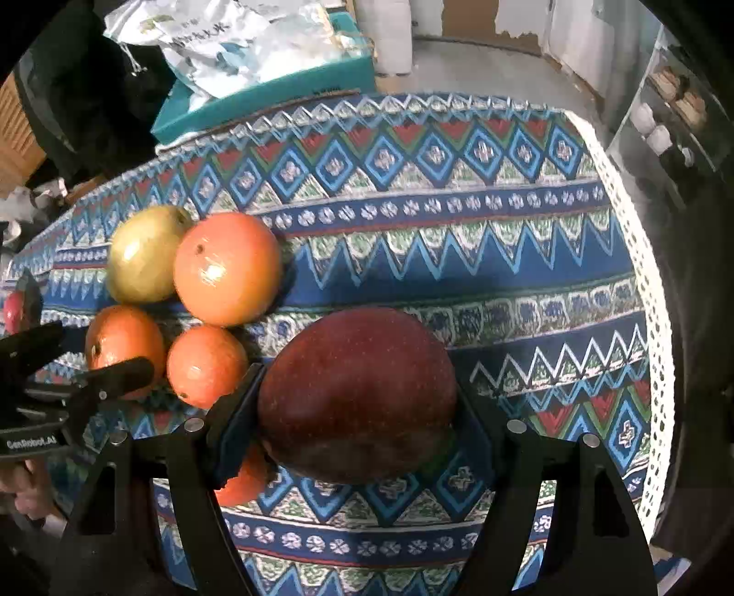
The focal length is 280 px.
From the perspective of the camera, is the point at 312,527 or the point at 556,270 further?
the point at 556,270

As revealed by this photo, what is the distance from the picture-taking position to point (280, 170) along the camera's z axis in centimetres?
19.6

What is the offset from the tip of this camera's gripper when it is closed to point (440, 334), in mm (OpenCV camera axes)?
(46, -16, 21)

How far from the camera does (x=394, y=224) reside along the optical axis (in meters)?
0.17

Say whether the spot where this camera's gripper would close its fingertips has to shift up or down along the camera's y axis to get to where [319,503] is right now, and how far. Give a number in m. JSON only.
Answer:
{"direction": "down", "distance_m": 0.078}

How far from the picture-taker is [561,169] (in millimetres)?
153

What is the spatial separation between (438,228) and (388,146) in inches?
2.94

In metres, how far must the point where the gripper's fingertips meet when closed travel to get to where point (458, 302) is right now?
0.07

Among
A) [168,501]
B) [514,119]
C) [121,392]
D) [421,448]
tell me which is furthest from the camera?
[514,119]

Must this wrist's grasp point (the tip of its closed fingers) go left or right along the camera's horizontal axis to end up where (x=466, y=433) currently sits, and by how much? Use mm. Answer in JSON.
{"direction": "right", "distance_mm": 35}

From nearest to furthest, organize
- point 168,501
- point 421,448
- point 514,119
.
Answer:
point 421,448 → point 168,501 → point 514,119

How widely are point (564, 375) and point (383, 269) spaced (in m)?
0.12

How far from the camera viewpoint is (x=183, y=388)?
12.2 cm

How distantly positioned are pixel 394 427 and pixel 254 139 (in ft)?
0.75

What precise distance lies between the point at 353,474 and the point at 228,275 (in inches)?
4.13

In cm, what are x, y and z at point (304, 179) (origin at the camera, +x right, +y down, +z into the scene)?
(-3.7, -8.6, 19.3)

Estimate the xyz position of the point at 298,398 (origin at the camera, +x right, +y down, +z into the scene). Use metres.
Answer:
(-0.016, 0.030, 0.078)

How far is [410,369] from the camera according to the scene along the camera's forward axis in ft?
0.25

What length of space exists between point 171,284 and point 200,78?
0.41m

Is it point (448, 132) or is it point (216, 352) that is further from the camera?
point (448, 132)

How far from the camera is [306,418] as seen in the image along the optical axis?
0.08 metres

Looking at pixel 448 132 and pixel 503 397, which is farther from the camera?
pixel 448 132

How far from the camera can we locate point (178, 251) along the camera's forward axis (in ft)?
0.46

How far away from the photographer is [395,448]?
7.7 centimetres

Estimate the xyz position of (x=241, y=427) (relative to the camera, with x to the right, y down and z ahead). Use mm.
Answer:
(-36, 42, 78)

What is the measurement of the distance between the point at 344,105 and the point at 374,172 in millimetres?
71

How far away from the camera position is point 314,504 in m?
0.13
